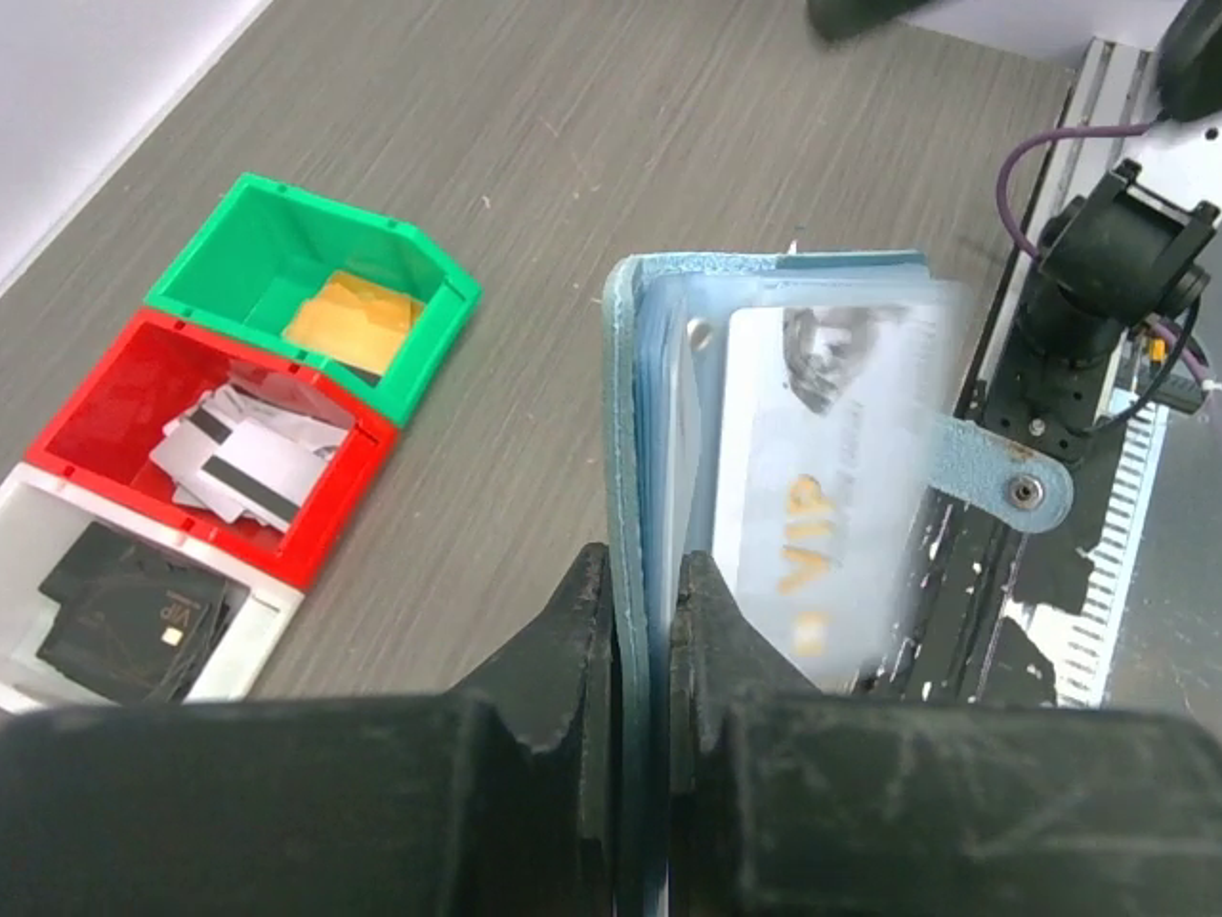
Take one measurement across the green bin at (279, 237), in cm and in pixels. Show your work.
True size: about 18.6 cm
Edge pixels: (202, 225), (450, 348)
Size in the image = sqrt((450 - 202)^2 + (348 - 225)^2) = 277 px
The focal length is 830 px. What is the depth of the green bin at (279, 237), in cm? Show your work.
Distance = focal length * true size / size in the image = 830 * 18.6 / 277 = 55.7 cm
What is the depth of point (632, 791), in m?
0.100
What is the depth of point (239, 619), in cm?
48.4
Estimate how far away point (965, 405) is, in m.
0.574
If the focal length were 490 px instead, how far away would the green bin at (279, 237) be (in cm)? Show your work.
Distance = focal length * true size / size in the image = 490 * 18.6 / 277 = 32.9 cm
